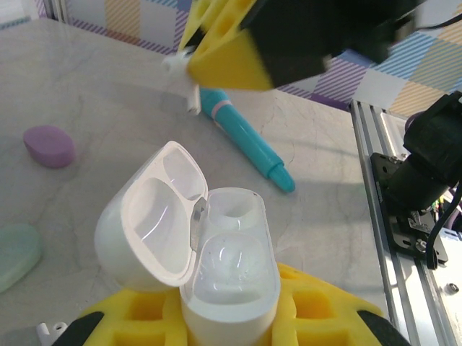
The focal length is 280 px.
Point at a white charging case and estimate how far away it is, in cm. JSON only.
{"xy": [169, 233], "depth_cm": 6.4}
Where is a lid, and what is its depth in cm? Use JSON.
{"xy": [151, 241], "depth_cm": 5.8}
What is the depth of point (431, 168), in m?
0.338
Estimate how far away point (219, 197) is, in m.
0.091
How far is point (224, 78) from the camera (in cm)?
13.6
